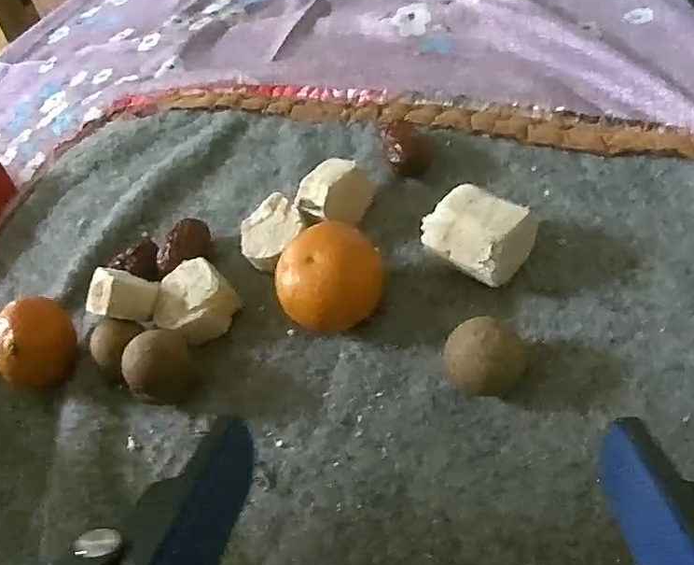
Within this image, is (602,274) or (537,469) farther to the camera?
(602,274)

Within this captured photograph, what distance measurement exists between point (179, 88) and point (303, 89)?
8.6 centimetres

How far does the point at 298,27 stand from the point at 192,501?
1.040 feet

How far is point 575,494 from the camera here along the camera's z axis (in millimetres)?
134

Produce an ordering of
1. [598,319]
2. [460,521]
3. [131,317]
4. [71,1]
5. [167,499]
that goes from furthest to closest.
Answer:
[71,1] > [131,317] > [598,319] > [460,521] > [167,499]

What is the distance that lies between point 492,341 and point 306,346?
0.209 feet

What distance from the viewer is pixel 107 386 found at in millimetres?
192

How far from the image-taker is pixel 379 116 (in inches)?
9.60

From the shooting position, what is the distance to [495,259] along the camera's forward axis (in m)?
0.166

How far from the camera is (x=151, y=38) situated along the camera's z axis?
0.398 m

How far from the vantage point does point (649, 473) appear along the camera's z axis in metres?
0.081

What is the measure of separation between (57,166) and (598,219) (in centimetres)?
27.8

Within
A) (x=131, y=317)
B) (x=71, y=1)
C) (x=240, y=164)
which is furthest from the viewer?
(x=71, y=1)

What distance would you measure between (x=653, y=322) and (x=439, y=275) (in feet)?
0.234

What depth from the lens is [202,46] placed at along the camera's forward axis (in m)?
0.359

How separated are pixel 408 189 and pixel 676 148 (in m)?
0.106

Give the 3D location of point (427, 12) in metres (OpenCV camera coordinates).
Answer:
(0.042, -0.151, 0.295)

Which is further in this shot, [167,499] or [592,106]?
[592,106]

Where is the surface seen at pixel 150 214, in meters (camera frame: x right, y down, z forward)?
(-0.088, -0.030, 0.245)

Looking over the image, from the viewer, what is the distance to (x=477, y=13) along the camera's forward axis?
0.919 feet

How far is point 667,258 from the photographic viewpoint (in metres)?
0.169

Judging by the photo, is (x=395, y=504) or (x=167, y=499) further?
(x=395, y=504)

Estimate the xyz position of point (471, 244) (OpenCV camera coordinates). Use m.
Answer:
(0.037, -0.011, 0.169)
